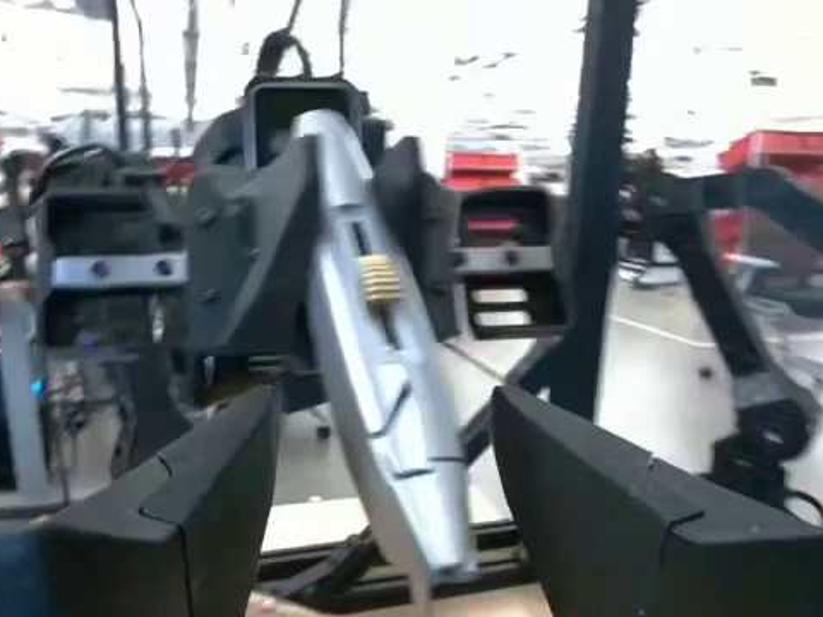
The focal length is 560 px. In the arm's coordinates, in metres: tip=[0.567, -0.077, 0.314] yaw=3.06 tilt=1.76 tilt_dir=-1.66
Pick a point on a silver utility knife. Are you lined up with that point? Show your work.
Silver utility knife: at (374, 395)
Where the gripper would land if it went straight down: (385, 508)
Gap right in the picture ≈ -0.001 m
Gap up in the picture ≈ 0.014 m
Picture right, in the arm's axes = (cos(yaw), sin(yaw)) = (cos(3.06), sin(3.06)) = (-0.997, 0.082)
Picture up, in the arm's axes = (-sin(yaw), cos(yaw)) = (-0.082, -0.997)
Move = gap right × picture right + gap up × picture up = -0.001 × (-0.997, 0.082) + 0.014 × (-0.082, -0.997) = (0.000, -0.014) m
Target = tip + move = (0.567, -0.077) + (0.000, -0.014) = (0.567, -0.091) m
Length of the move = √(0.000² + (-0.014)²) = 0.014 m
Lined up (within 0.02 m)? 0.014 < 0.02, so yes
